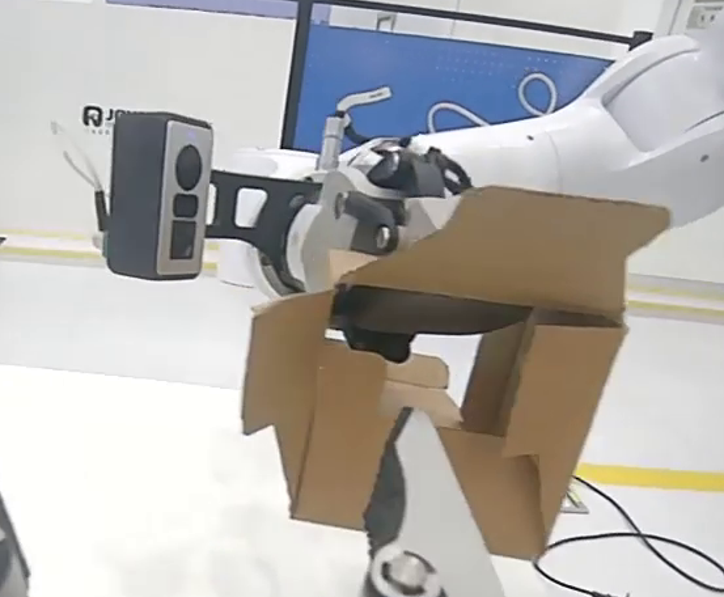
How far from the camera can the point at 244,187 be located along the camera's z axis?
337 mm

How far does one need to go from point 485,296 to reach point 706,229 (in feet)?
13.09

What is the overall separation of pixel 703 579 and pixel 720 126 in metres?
1.41

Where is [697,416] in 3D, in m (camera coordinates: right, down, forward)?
(1.128, 0.413, 2.404)

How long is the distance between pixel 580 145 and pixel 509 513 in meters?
0.32

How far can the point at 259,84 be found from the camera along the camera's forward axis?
116.85 inches

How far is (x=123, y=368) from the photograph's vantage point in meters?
1.92

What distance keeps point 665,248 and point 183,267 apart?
3.87 metres

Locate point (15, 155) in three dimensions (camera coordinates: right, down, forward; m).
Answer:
(-1.582, -0.701, 2.772)

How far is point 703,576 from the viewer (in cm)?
154.2

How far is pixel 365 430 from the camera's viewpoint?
0.19 meters

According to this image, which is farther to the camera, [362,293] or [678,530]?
[678,530]

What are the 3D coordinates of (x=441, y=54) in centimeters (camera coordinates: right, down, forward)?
(32.5, -105.1, 311.7)

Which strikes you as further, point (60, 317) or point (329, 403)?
point (60, 317)

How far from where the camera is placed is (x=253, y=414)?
0.17 metres

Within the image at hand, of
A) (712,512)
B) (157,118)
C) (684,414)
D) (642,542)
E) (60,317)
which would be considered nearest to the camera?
(157,118)

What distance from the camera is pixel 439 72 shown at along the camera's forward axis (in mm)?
3140

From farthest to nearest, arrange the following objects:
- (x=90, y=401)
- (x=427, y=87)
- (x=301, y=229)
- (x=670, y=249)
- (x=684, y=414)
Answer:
(x=670, y=249) → (x=427, y=87) → (x=684, y=414) → (x=90, y=401) → (x=301, y=229)

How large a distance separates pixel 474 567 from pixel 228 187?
26.7 centimetres

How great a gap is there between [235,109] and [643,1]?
3488 mm

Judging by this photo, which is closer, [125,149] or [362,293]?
[362,293]

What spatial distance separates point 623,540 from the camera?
1.61 metres

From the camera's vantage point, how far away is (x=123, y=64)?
277.7cm
